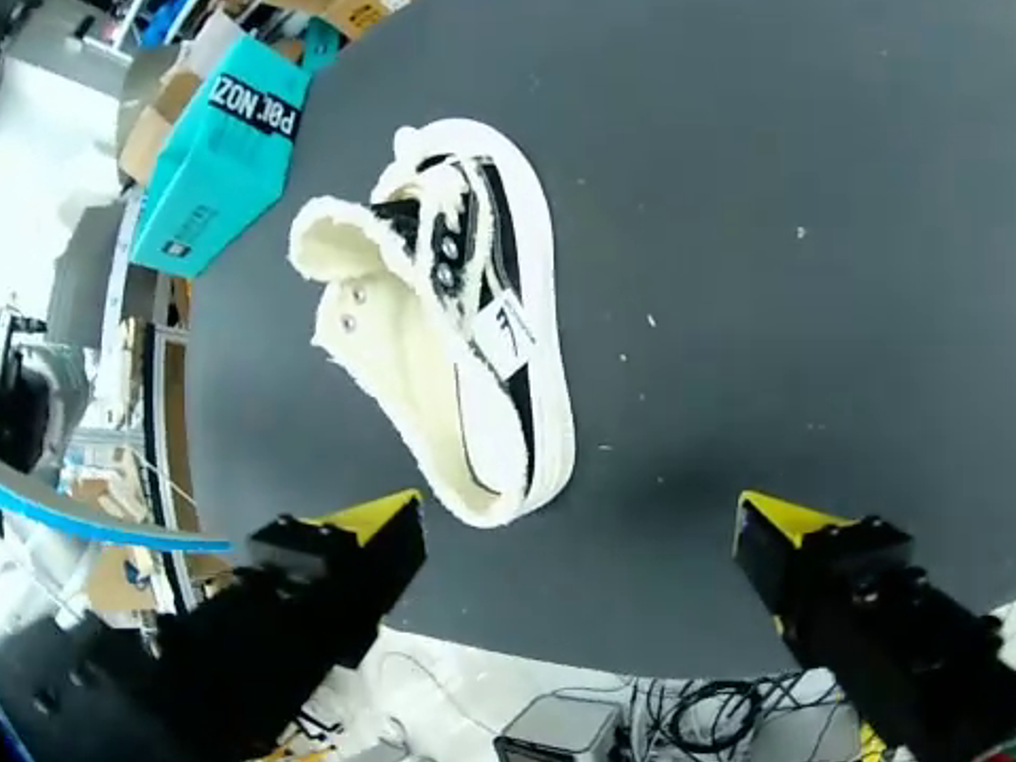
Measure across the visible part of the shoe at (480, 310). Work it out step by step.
Actual size ≈ 13.3 cm
Opposite edges: (372, 396), (552, 253)
Size in pixels = √((552 − 372)² + (396 − 253)²) = 230 px
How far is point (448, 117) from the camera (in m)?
0.340
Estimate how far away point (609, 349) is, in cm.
25.0
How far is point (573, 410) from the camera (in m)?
0.253
